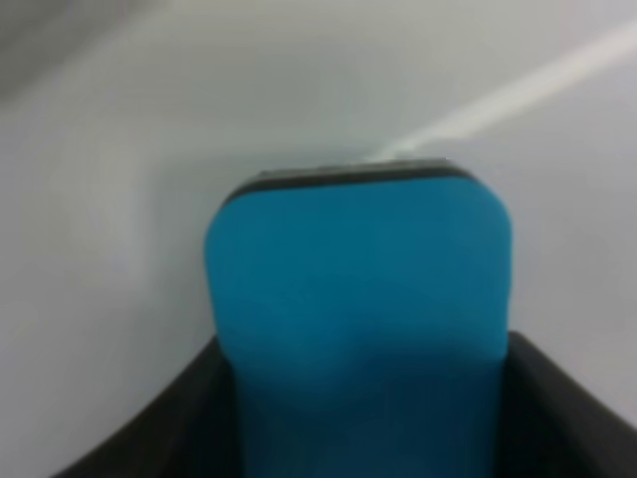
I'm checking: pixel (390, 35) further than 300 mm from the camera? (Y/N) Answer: N
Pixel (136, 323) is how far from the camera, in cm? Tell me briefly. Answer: In camera coordinates, pixel (136, 323) has a depth of 13.6 cm.
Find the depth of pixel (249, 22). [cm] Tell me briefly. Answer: Measured from the camera, pixel (249, 22) is 12.5 cm away.
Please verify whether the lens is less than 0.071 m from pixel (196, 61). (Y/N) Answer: N
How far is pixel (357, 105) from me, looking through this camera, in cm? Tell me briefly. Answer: Relative to the camera, pixel (357, 105) sits at a depth of 12.4 cm.
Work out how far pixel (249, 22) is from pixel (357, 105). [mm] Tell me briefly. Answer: Measured point to point, pixel (249, 22) and pixel (357, 105) are 28 mm apart.
